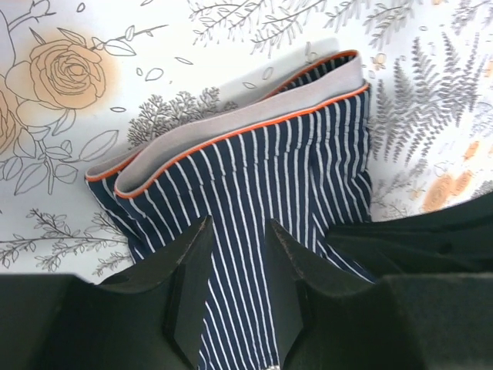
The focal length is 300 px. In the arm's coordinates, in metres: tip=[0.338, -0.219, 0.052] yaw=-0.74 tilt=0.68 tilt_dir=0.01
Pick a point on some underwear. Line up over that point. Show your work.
Underwear: pixel (283, 158)
Spot straight below the gripper: (212, 200)
Offset right in the image: about 0.046 m
Offset up in the image: about 0.018 m
Image right, in the arm's axes = (cos(yaw), sin(yaw)) = (cos(-0.74), sin(-0.74)) = (0.738, -0.674)
Image up, in the arm's axes = (-sin(yaw), cos(yaw)) = (0.674, 0.738)
Move = offset right * image right + offset up * image up = 0.046 * (0.738, -0.674) + 0.018 * (0.674, 0.738) = (0.046, -0.018) m
Goal = tip + move = (0.338, -0.219) + (0.046, -0.018) = (0.384, -0.237) m
Distance to move = sqrt(0.046^2 + (-0.018)^2) = 0.049 m
Already lined up (within 0.02 m)? 0.049 >= 0.02, so no
